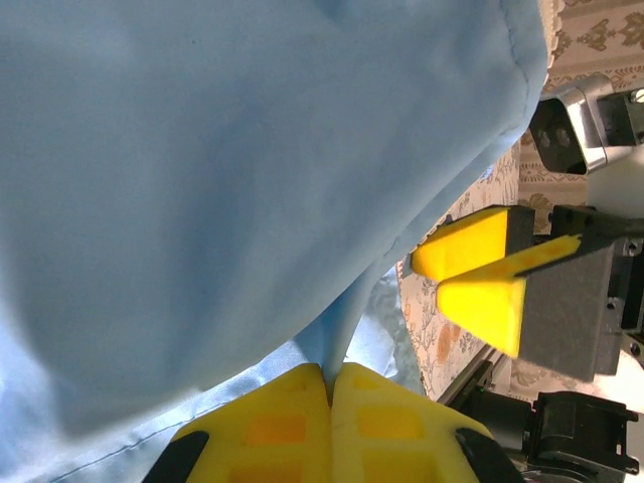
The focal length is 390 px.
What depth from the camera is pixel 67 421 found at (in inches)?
3.37

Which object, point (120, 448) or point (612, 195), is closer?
point (120, 448)

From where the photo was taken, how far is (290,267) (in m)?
0.105

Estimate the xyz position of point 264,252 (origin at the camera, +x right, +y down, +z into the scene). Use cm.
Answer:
(-1.6, 0.3, 10.5)

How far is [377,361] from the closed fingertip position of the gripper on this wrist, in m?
0.092

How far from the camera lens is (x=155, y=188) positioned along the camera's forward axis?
97 mm

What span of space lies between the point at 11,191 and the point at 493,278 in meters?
0.157

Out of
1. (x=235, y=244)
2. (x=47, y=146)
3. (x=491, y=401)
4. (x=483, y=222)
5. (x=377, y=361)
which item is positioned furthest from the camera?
(x=491, y=401)

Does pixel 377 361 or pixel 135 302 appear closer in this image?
pixel 135 302

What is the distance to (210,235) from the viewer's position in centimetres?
10.4

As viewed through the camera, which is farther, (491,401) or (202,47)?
(491,401)

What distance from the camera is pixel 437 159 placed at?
0.400ft

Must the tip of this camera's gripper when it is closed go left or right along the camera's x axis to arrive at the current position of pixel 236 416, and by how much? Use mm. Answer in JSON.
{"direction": "left", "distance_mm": 17}

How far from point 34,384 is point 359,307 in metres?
0.074

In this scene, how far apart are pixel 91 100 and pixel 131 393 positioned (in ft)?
0.224

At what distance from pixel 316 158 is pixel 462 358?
385mm

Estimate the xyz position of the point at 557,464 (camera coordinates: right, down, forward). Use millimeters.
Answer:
(219, 210, 366)

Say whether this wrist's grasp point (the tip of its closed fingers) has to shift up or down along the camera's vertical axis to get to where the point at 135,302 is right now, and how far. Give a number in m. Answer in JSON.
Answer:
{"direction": "up", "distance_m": 0.020}

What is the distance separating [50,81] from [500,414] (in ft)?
1.517

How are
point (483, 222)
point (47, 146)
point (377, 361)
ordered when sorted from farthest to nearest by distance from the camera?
1. point (483, 222)
2. point (377, 361)
3. point (47, 146)

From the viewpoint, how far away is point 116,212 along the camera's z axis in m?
0.091

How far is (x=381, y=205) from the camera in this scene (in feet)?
0.376

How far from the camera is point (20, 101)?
7.7 cm

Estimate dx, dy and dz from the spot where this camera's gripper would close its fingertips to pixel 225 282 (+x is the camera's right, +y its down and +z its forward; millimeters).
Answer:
(-27, -24, 6)

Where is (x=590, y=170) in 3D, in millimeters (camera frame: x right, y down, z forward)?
(126, -34, 185)

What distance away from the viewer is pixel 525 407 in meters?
0.413

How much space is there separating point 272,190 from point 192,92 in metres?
0.034
